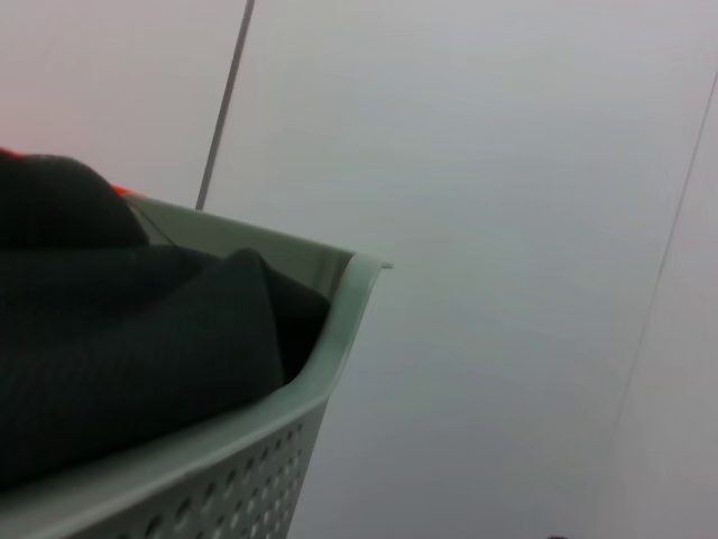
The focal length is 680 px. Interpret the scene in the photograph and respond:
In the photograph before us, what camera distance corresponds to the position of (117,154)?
43.0 centimetres

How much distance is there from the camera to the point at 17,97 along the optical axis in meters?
0.406

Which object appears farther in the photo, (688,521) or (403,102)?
(688,521)

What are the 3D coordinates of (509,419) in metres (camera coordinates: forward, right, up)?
(0.540, 0.124, -0.115)

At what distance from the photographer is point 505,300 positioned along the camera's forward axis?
0.530 m

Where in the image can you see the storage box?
(338, 338)

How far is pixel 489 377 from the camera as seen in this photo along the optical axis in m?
0.531

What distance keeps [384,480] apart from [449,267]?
16.6 cm

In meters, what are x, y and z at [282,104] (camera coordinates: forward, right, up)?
(0.462, -0.047, 0.113)

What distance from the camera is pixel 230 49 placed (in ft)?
1.455

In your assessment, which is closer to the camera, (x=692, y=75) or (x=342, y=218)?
(x=342, y=218)

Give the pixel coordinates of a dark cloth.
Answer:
(136, 338)

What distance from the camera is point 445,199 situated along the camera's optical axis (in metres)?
0.508

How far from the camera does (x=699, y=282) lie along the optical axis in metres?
0.589

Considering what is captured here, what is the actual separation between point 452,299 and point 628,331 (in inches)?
6.45

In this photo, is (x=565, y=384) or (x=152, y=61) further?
(x=565, y=384)

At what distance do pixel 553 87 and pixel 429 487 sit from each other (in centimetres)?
32.0

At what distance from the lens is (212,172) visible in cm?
45.4

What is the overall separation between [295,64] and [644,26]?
28.7 cm
